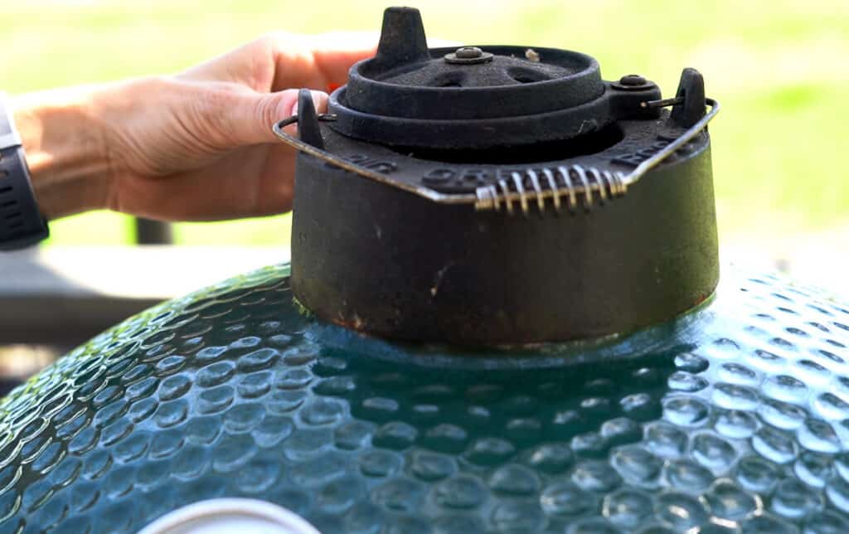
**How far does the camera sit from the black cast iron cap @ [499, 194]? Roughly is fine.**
62 centimetres

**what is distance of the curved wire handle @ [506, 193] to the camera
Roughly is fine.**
62 centimetres

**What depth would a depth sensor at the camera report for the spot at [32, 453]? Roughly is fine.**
66 centimetres

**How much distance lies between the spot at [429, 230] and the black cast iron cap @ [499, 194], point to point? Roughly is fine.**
3 centimetres

